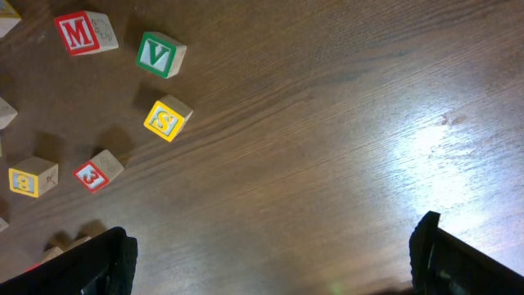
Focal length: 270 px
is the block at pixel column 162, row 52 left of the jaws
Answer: Yep.
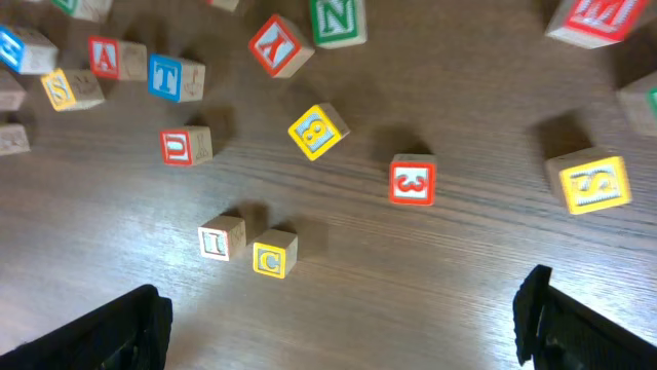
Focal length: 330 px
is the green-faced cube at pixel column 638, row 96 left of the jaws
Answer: Nope.
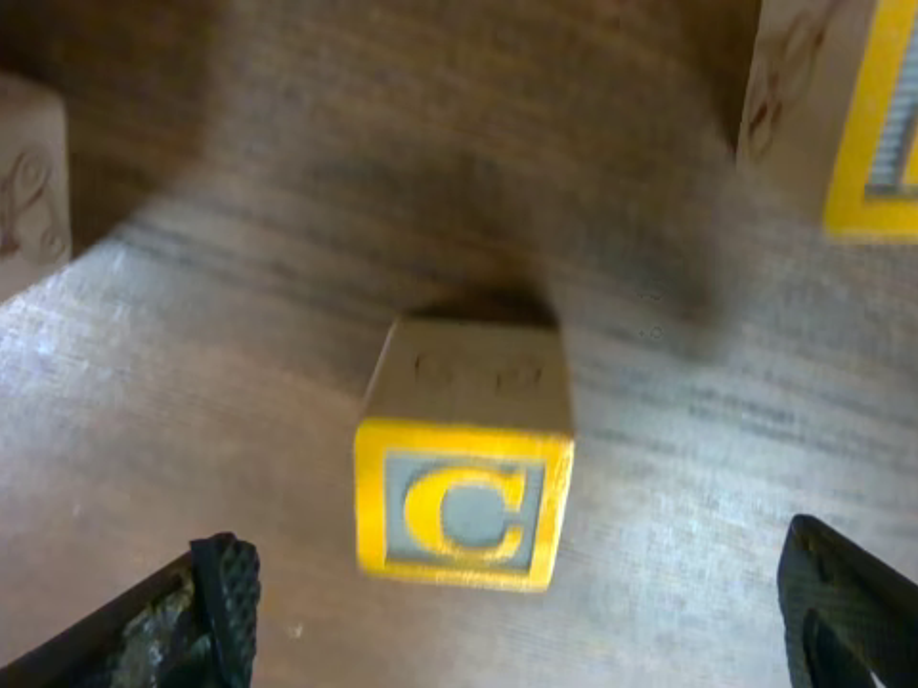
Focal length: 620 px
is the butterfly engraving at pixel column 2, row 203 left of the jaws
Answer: Yep.
